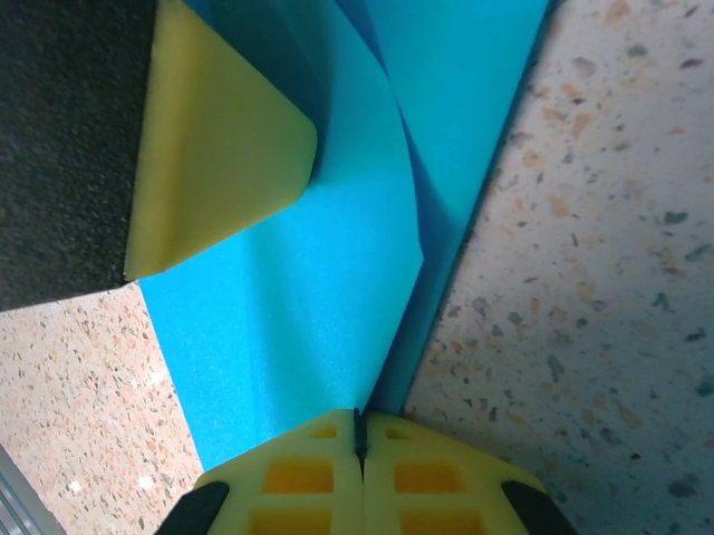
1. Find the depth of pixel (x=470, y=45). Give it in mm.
Approximately 66 mm.
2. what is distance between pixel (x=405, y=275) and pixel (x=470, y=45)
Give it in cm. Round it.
It comes to 4 cm.
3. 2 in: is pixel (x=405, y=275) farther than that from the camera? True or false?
true
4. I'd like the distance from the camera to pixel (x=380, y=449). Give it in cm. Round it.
Its depth is about 7 cm.
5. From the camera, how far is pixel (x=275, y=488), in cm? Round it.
That's 7 cm.
